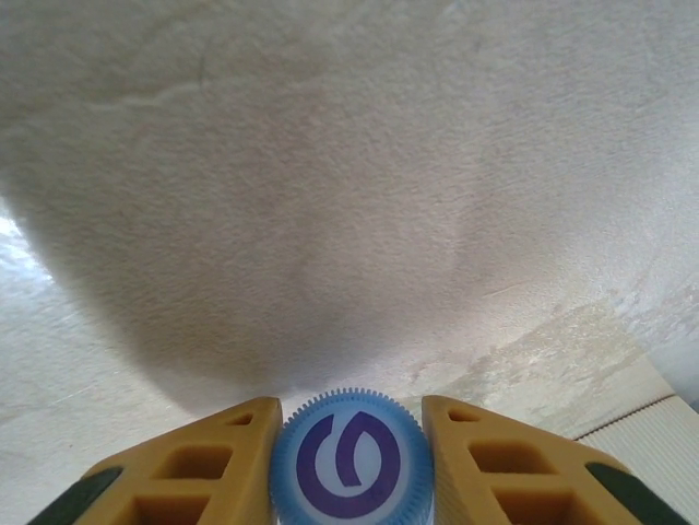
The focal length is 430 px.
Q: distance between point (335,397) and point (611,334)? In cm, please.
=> 13
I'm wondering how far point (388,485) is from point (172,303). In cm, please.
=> 5
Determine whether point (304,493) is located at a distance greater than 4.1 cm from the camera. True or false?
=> true
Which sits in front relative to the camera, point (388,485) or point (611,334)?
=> point (388,485)
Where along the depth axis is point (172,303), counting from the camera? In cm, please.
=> 6
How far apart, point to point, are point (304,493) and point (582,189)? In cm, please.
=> 8
